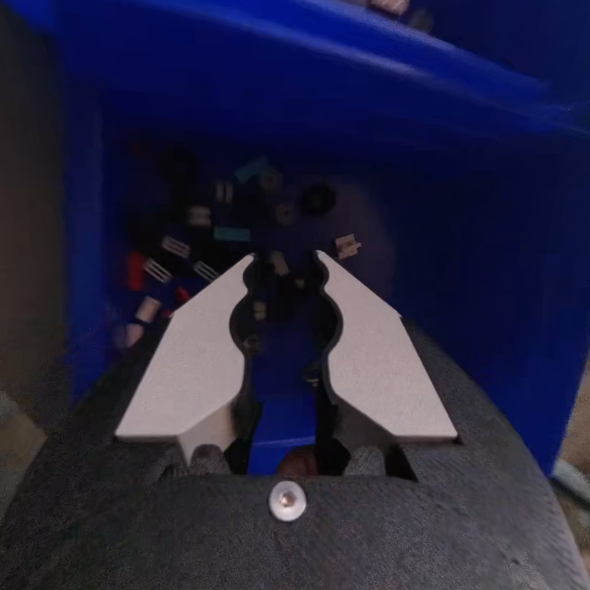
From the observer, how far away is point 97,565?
4.4 cm

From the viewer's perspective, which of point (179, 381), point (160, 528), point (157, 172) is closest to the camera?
point (160, 528)

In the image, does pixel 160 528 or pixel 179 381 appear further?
pixel 179 381

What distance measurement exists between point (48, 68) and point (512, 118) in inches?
9.67

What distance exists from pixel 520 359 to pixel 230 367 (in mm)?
231

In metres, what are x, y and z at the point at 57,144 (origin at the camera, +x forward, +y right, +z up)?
(0.174, -0.138, 0.087)

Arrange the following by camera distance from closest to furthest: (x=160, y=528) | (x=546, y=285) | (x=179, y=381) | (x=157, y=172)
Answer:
(x=160, y=528)
(x=179, y=381)
(x=157, y=172)
(x=546, y=285)

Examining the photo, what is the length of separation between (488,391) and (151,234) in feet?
0.888

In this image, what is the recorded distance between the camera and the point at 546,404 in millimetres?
214

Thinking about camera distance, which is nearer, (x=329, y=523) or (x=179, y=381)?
(x=329, y=523)

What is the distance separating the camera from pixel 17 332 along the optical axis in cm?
18.8

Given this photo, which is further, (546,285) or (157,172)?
(546,285)

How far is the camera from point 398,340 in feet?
0.294

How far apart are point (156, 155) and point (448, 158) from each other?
188mm

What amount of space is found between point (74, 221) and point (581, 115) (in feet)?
0.827

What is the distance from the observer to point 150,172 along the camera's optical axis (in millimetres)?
189

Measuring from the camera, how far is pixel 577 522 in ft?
4.393

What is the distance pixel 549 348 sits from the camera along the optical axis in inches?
8.28

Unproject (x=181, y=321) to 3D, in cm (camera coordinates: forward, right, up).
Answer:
(9.2, -3.4, -0.8)

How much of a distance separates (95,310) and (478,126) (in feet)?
0.710

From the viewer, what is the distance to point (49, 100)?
0.169 meters

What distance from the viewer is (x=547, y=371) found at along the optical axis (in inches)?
8.35

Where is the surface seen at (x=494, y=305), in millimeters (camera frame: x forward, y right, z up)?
(242, 151, -8)
